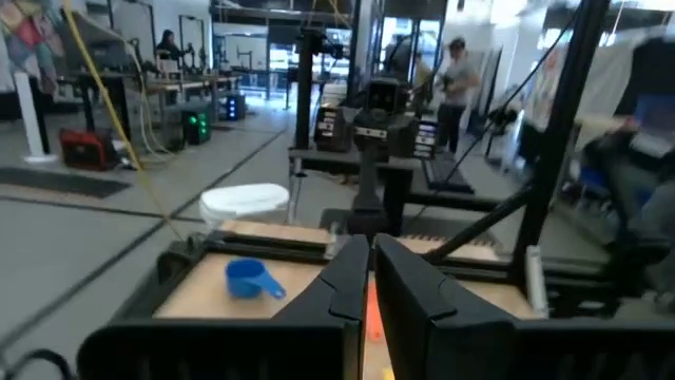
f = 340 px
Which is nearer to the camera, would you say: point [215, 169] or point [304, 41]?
Going with point [304, 41].

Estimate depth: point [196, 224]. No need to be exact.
Depth: 9 feet.

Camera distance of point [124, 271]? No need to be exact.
Approximately 7 feet.

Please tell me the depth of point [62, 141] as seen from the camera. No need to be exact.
It's roughly 12 feet from the lens.

